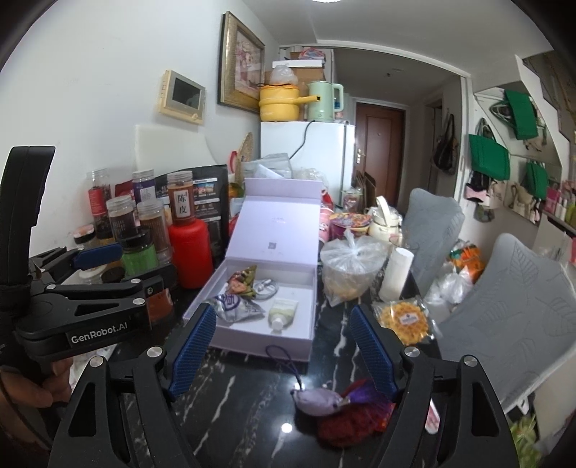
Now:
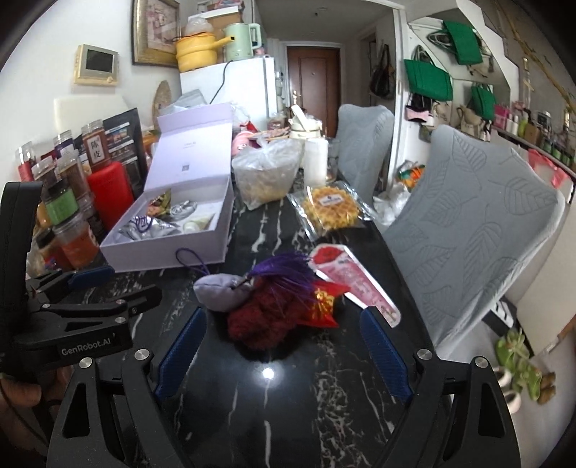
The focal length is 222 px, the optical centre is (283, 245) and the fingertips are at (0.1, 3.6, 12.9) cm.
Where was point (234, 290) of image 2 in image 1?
[335, 408]
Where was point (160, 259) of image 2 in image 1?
[247, 345]
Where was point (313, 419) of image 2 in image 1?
out of view
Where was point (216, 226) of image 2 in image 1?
[310, 332]
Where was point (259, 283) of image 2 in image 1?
[353, 404]
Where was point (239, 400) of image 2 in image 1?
out of view
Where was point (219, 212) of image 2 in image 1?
[309, 313]
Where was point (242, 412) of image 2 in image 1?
out of view
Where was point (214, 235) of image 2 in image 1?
[309, 343]
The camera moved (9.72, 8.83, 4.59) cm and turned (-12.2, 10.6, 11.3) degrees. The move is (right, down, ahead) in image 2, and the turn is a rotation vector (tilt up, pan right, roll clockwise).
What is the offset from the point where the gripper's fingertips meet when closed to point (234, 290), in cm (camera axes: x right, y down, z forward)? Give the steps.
Match in image 1: (335, 408)
Lens distortion: too large to triangulate
Depth: about 20.6 cm
Right of the camera: about -4.7 cm
Down from the camera: about 4.2 cm
Offset = (right, down, depth) - fingertips = (-4.7, 4.2, 20.6) - (0.1, 3.6, 12.9) = (-4.8, 0.6, 7.7) cm
Between the fingers? no
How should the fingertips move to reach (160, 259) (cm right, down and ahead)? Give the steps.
Match in image 1: (247, 345)
Lens distortion: too large to triangulate
Depth: about 31.1 cm
Right of the camera: about -19.3 cm
Down from the camera: about 2.1 cm
Offset = (right, down, depth) - fingertips = (-19.3, 2.1, 31.1) - (0.1, 3.6, 12.9) = (-19.4, -1.5, 18.2) cm
Between the fingers? no
